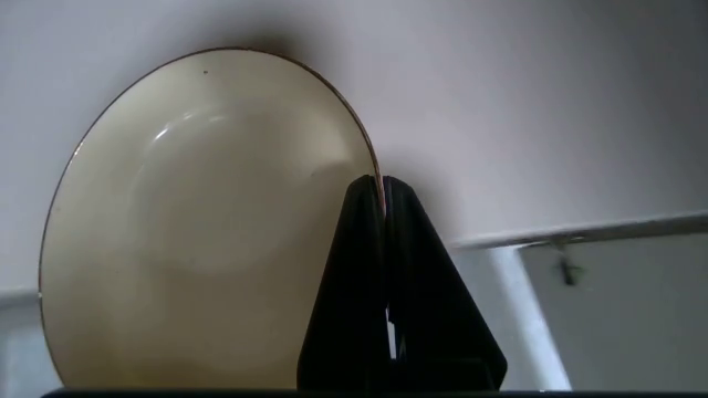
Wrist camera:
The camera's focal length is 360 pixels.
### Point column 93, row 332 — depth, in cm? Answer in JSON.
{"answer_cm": 16.0}

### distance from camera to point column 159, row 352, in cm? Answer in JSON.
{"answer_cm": 16.5}

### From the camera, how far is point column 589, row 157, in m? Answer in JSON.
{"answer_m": 0.162}

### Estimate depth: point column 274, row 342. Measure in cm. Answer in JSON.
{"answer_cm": 16.2}

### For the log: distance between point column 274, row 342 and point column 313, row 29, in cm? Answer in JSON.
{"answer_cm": 16.6}

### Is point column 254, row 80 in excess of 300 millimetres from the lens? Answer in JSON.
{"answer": false}

